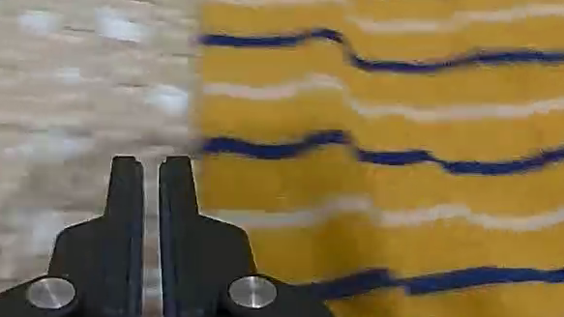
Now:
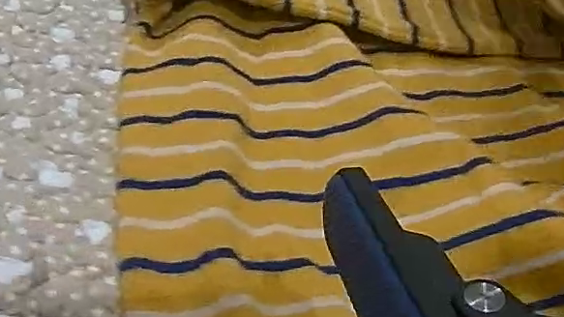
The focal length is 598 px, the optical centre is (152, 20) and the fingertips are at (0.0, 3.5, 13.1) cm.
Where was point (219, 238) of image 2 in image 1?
[326, 116]
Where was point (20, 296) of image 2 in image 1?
[74, 183]
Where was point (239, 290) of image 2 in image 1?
[349, 187]
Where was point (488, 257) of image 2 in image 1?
out of view
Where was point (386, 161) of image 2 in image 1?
[517, 30]
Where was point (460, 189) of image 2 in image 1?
out of view
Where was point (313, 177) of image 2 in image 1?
[436, 41]
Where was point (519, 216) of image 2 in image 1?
out of view
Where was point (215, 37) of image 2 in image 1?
out of view
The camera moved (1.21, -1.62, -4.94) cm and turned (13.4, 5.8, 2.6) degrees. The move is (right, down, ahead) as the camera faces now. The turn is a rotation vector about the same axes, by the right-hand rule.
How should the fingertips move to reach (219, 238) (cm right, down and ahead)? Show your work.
Same point in image 1: (326, 116)
Lens distortion: significant, but it mostly cancels in the depth
With the camera's turn undone = (326, 116) rotated by (-13.4, -5.8, -2.6) degrees = (279, 256)
Disparity in x = 279 - 219 = 60 px
Pixels from centre = 279 - 152 = 127 px
Depth = (focal length * move right - pixels from centre * move ahead) / disparity = (598 * 1.21 - 127 * (-4.94)) / 60 = (723.58 - (-627.38)) / 60 = 1350.96 / 60 = 22.5 cm
Right of the camera ≈ 2.7 cm
Down from the camera ≈ 8.7 cm
From the fingertips = (right, down, depth) - fingertips = (2.7, 8.7, 22.5) - (0.0, 3.5, 13.1) = (2.7, 5.2, 9.4) cm
Is that point where the fingertips would close? no
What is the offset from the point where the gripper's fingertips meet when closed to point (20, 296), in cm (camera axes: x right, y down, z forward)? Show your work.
Same point in image 1: (74, 183)
Lens distortion: too large to triangulate
Depth ≈ 18.9 cm
Right of the camera ≈ -4.6 cm
Down from the camera ≈ 9.6 cm
From the fingertips = (right, down, depth) - fingertips = (-4.6, 9.6, 18.9) - (0.0, 3.5, 13.1) = (-4.6, 6.1, 5.8) cm
Is that point where the fingertips would close? no
